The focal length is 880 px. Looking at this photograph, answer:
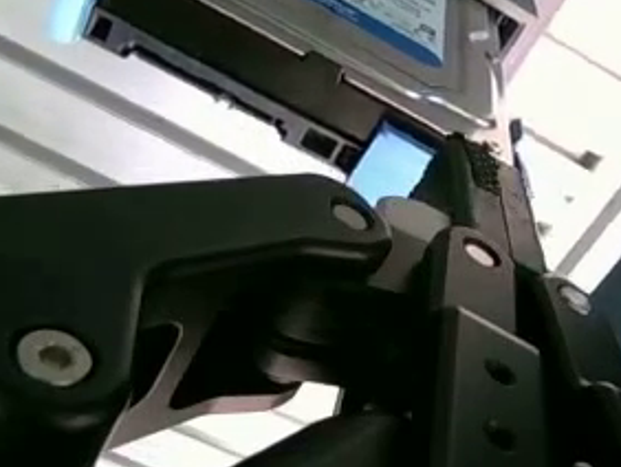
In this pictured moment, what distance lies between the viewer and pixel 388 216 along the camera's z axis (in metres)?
0.134

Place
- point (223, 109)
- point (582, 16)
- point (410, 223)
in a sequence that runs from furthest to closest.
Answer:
point (223, 109) → point (582, 16) → point (410, 223)

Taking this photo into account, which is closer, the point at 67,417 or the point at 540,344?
the point at 67,417

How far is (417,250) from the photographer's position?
12.8 centimetres

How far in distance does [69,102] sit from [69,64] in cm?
1.7

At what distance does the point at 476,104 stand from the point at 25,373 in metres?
0.163

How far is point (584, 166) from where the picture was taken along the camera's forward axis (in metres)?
0.368

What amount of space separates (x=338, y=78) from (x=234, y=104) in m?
0.025

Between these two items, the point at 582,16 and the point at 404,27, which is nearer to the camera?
the point at 404,27

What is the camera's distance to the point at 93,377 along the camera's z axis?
0.079 meters

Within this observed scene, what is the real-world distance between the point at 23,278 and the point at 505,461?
0.161ft

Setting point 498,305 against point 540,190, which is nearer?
point 498,305

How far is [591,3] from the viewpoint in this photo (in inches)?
13.01

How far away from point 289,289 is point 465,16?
18.6 cm

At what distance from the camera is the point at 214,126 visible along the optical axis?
1.248 ft

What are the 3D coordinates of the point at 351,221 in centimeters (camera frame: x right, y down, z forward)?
(0.6, -0.2, 11.7)

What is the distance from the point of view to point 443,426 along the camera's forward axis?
83 millimetres

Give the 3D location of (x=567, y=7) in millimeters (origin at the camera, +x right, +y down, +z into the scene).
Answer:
(100, -88, 332)

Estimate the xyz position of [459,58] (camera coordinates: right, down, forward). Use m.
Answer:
(0.041, -0.048, 0.240)

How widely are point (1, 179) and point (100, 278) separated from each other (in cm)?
33.9

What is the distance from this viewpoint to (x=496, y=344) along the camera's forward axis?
10.0cm

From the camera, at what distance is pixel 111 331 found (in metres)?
0.084

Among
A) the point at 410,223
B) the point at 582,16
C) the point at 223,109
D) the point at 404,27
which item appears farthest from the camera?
the point at 223,109
